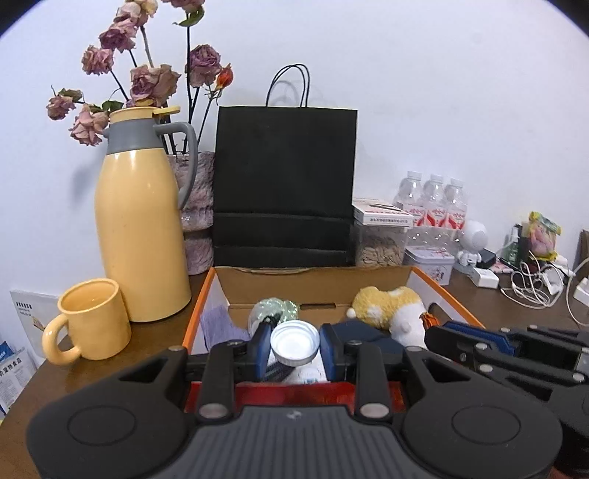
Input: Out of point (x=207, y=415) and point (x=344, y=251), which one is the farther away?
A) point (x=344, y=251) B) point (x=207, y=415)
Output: A
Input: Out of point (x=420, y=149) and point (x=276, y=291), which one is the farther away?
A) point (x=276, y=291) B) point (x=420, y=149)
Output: B
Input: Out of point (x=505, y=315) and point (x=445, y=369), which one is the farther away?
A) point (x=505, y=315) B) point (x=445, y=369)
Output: A
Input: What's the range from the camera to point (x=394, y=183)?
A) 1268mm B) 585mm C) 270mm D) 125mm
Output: B
